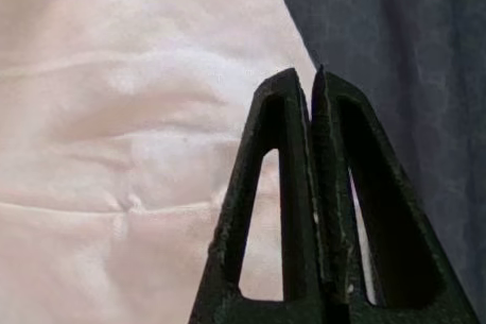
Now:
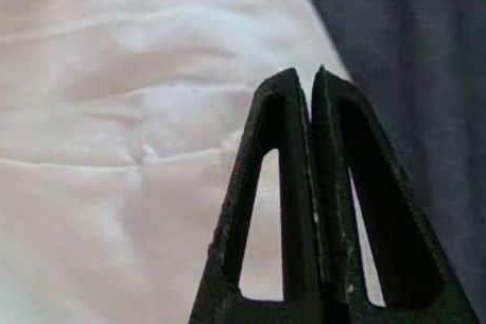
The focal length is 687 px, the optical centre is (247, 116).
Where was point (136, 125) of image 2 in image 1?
[123, 171]
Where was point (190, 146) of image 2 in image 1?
[178, 198]
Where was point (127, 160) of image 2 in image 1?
[114, 207]
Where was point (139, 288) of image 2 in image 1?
out of view
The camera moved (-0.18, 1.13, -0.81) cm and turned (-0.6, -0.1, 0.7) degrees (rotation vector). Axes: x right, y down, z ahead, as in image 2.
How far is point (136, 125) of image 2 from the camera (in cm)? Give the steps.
Same point in image 1: (123, 171)
Lens distortion: small
Without the rotation = (123, 171) rotated by (0.6, 0.1, -0.7) degrees = (125, 165)
Parallax in y = 165 - 125 = 40 px
Pixels from centre = 165 - 116 = 49 px
Depth = (focal length × move down - pixels from centre × move ahead) / parallax = (687 × 1.13 - 49 × (-0.81)) / 40 = (776.31 - (-39.69)) / 40 = 816 / 40 = 20.4 cm
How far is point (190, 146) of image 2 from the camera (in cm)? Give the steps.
Same point in image 1: (178, 198)
Lens distortion: small
Without the rotation = (178, 198) rotated by (0.6, 0.1, -0.7) degrees = (180, 192)
Parallax in y = 192 - 146 = 46 px
Pixels from centre = 192 - 116 = 76 px
Depth = (focal length × move down - pixels from centre × move ahead) / parallax = (687 × 1.13 - 76 × (-0.81)) / 46 = (776.31 - (-61.56)) / 46 = 837.87 / 46 = 18.2 cm
